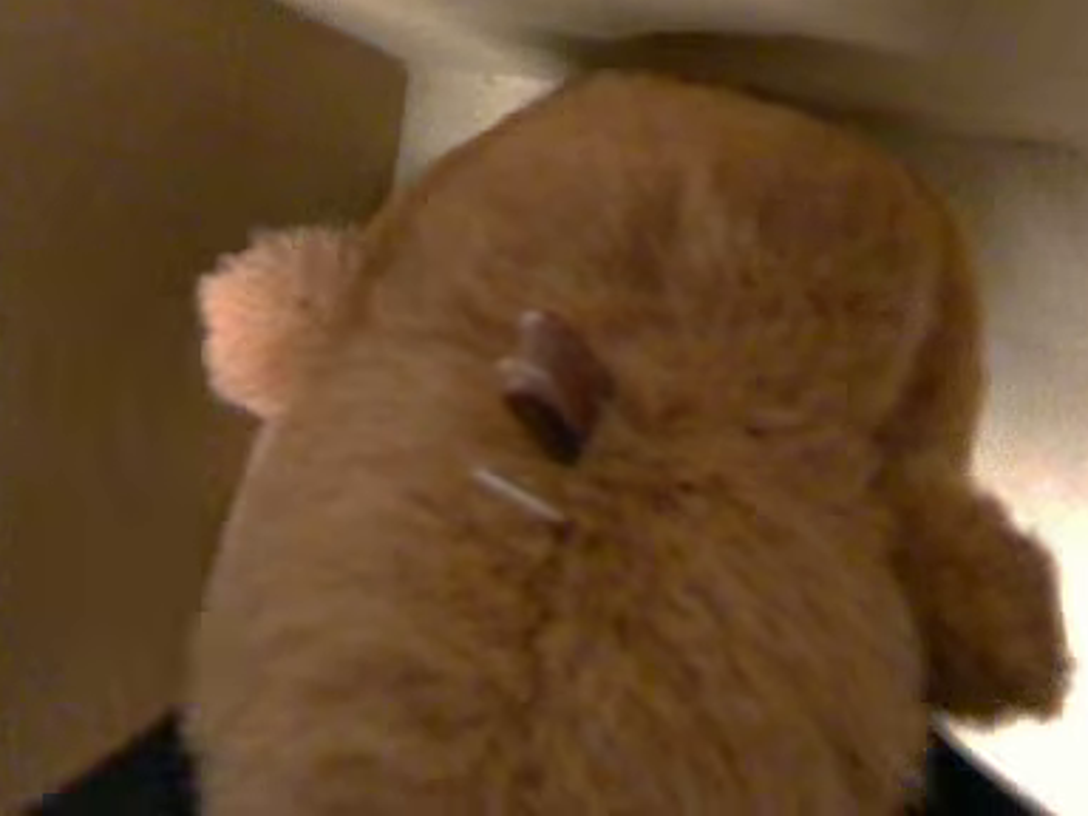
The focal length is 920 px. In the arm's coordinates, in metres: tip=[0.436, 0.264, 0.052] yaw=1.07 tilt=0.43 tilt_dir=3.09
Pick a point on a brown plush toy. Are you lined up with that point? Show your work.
Brown plush toy: at (624, 576)
Where the gripper would land: (626, 498)
Offset right in the image ≈ 0.011 m
Offset up in the image ≈ 0.017 m (measured in the arm's xy plane; from this camera angle, the point appears below the landing spot)
Image right, in the arm's axes = (cos(yaw), sin(yaw)) = (cos(1.07), sin(1.07)) = (0.480, 0.877)
Image up, in the arm's axes = (-sin(yaw), cos(yaw)) = (-0.877, 0.480)
Move = offset right × image right + offset up × image up = 0.011 × (0.480, 0.877) + 0.017 × (-0.877, 0.480) = (-0.010, 0.018) m
Target = tip + move = (0.436, 0.264) + (-0.010, 0.018) = (0.426, 0.282) m
Length of the move = √((-0.010)² + 0.018²) = 0.021 m
Lined up (within 0.02 m)? 0.021 ≥ 0.02, so no
